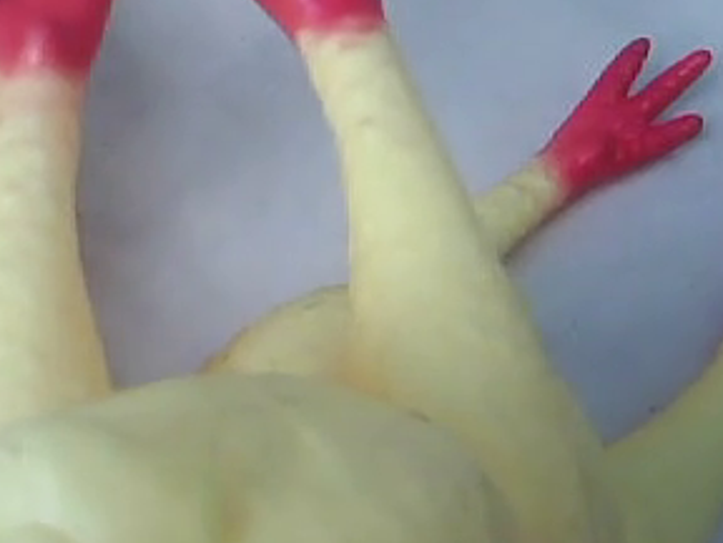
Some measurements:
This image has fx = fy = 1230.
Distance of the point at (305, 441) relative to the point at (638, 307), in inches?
~7.1 in

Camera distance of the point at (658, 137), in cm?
~29.0 cm

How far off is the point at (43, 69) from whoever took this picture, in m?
~0.189 m

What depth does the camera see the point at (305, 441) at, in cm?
~10.9 cm

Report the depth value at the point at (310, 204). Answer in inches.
~11.5 in

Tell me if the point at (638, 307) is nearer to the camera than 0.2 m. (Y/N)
N

